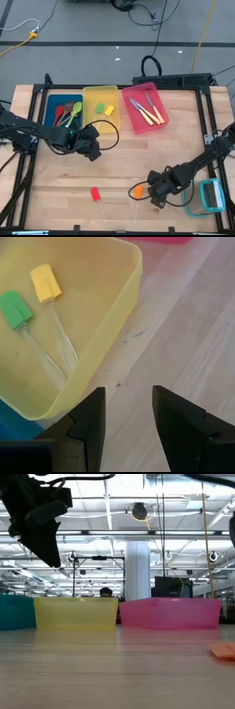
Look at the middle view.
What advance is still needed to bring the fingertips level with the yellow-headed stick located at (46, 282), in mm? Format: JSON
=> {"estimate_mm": 202}
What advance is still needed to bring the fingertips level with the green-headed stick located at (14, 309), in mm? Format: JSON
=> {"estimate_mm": 190}
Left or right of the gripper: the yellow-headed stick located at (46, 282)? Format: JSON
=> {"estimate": "left"}
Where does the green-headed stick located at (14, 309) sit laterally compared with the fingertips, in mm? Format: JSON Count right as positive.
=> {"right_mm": -135}
